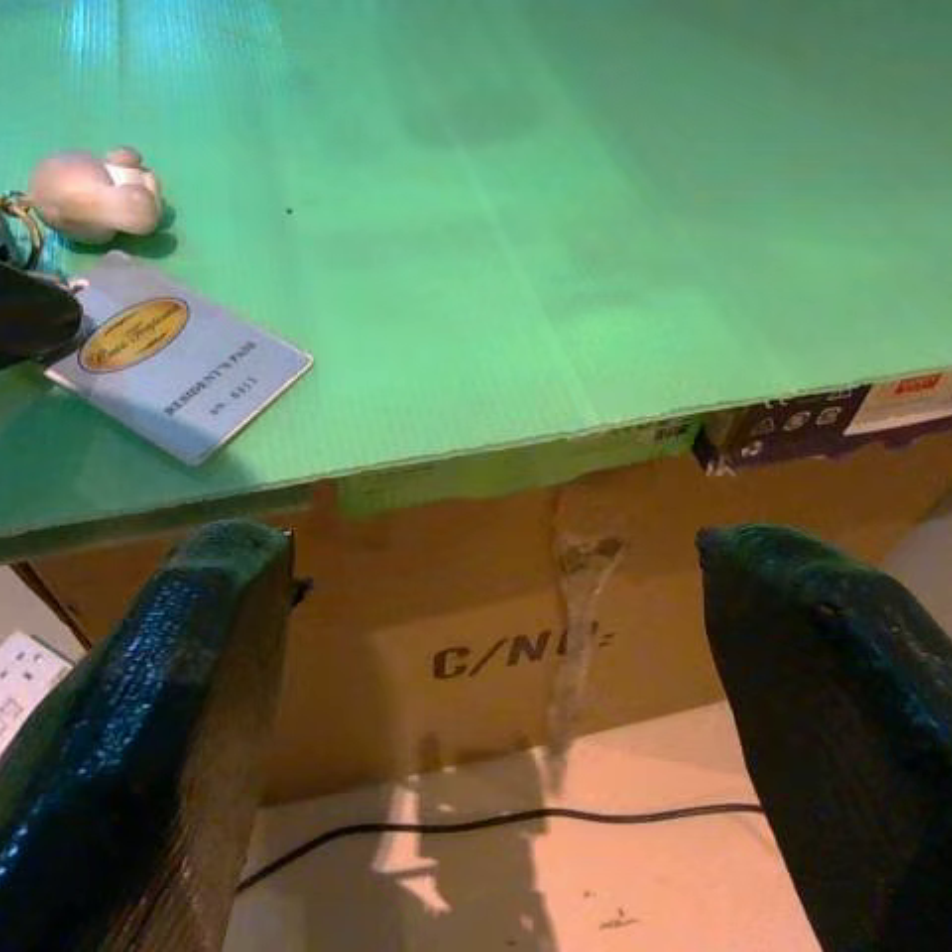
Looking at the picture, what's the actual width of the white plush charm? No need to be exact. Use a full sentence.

To fit around the white plush charm, the fingers should spread 4 cm.

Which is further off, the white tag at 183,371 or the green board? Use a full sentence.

Given the white tag at 183,371 and the green board, the farther one from the lens is the green board.

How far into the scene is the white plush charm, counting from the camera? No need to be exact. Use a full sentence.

Relative to the camera, the white plush charm sits at a depth of 24 cm.

